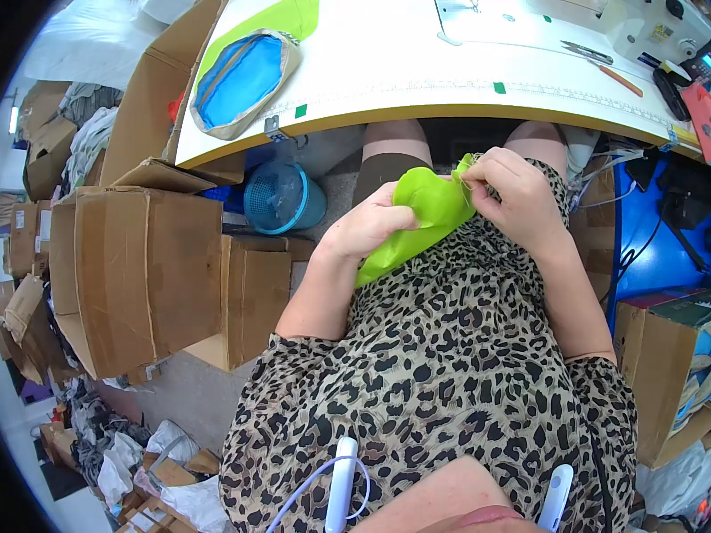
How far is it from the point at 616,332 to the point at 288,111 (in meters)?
0.71

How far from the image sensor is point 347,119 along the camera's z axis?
0.35 meters

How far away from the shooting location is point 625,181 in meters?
0.33

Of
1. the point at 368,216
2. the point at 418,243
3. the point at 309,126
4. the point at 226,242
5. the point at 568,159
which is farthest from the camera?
the point at 226,242

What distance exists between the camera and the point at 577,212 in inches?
20.67

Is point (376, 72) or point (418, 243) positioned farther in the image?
point (376, 72)

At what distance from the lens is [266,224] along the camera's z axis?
3.518 ft

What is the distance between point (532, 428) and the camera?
0.15 m

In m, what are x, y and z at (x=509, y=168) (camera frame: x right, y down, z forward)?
(0.130, -0.085, 0.196)

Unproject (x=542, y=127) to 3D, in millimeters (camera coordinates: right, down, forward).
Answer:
(365, -283, 397)

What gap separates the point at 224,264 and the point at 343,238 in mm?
554

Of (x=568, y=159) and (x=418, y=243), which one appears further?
(x=568, y=159)

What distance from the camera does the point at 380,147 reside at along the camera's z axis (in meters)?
0.50

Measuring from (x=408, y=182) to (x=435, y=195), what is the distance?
0.03 metres

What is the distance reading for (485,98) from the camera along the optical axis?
273 mm

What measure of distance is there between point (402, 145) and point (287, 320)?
37.8 cm

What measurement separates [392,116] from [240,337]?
0.70 meters

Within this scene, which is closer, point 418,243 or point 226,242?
point 418,243

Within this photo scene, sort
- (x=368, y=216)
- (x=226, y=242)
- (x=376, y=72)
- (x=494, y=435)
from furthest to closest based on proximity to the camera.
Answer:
(x=226, y=242) → (x=376, y=72) → (x=368, y=216) → (x=494, y=435)

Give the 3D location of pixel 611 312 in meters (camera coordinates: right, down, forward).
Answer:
(0.514, 0.096, 0.364)

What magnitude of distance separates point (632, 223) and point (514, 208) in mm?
459

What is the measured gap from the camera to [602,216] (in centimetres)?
41.6

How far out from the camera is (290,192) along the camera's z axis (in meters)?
0.98
